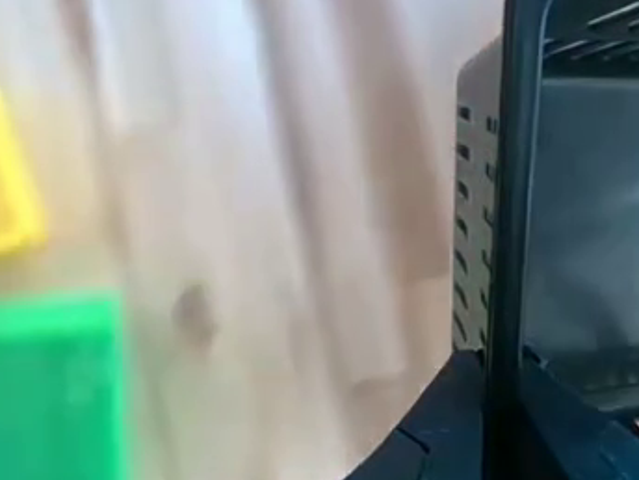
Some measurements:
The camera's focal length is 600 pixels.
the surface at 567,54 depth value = 0.147 metres
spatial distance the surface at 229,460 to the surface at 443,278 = 0.156 metres
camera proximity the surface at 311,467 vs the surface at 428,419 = The surface at 428,419
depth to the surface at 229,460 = 0.333 metres
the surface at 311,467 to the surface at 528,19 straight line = 0.300 metres
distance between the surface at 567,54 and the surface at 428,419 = 0.113 metres
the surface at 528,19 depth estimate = 0.077 metres
